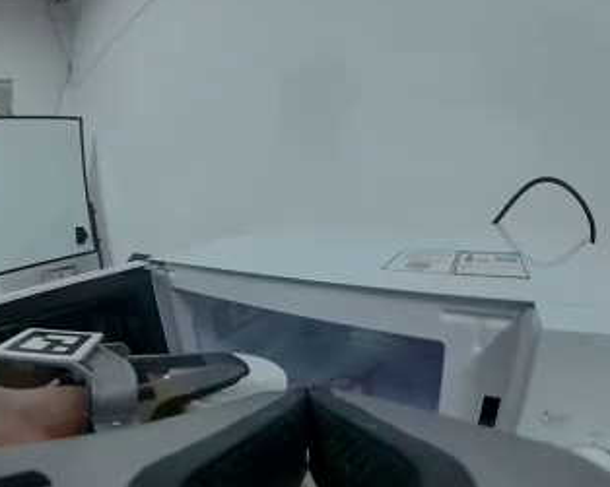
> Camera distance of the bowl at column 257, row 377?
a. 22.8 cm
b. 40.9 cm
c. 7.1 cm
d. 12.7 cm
a. 22.8 cm
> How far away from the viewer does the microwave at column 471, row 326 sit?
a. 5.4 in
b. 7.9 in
a. 5.4 in
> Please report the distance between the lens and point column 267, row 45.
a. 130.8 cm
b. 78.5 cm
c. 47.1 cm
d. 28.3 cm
b. 78.5 cm
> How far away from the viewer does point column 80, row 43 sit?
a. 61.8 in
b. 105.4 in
a. 61.8 in
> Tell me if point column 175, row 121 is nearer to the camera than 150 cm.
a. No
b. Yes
b. Yes
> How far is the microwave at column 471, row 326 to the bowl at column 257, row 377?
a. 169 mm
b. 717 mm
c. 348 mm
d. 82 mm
a. 169 mm
